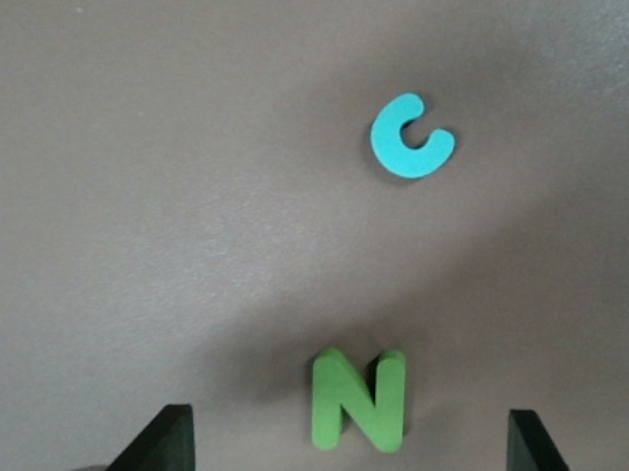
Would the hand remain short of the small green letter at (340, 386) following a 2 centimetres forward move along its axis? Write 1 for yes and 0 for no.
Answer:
0
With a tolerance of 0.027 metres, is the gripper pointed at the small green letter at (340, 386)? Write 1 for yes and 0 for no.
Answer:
1
